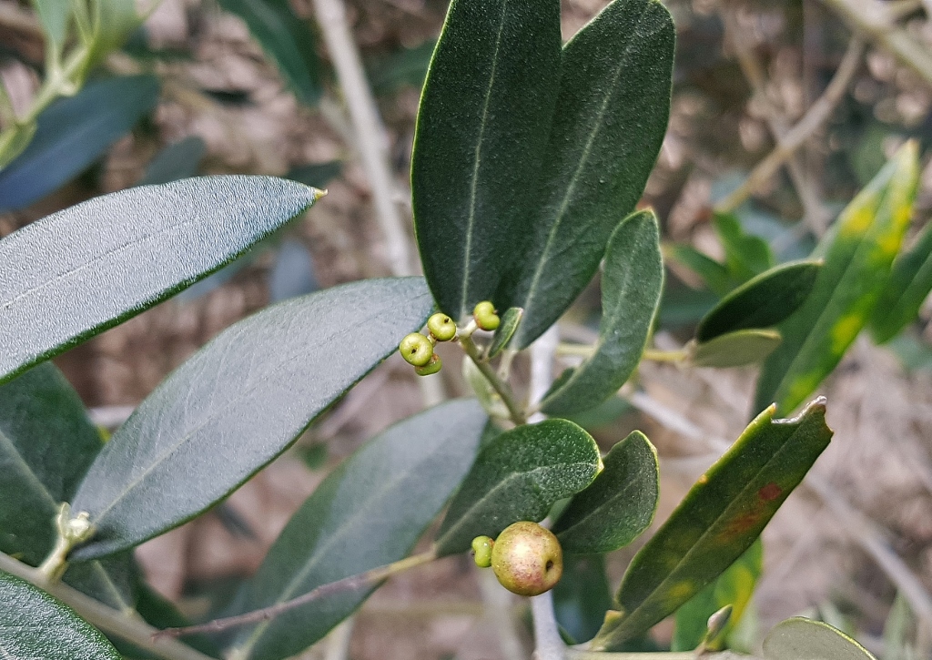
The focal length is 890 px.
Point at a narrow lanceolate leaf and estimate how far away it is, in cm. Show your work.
Pixel: (239, 406)
Edges: (75, 552), (419, 278)
Size in pixels = √((419 − 75)² + (552 − 278)²) = 440 px
Real size ≈ 4.7 cm
Distance = focal length × real size ÷ size in pixels = 890 × 4.7 ÷ 440 = 9.5 cm
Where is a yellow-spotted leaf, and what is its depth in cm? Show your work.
Pixel: (844, 285)
Edges: (778, 409), (916, 146)
Size in pixels = √((916 − 778)² + (409 − 146)²) = 297 px
Real size ≈ 4.9 cm
Distance = focal length × real size ÷ size in pixels = 890 × 4.9 ÷ 297 = 14.7 cm
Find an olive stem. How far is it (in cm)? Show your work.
Pixel: (305, 597)
Edges: (157, 636), (436, 555)
Size in pixels = √((436 − 157)² + (636 − 555)²) = 291 px
Real size ≈ 3.7 cm
Distance = focal length × real size ÷ size in pixels = 890 × 3.7 ÷ 291 = 11.3 cm
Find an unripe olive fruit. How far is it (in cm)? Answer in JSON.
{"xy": [528, 558], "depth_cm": 9.2}
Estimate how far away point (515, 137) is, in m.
0.095
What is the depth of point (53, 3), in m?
0.141
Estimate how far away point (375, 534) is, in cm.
12.2
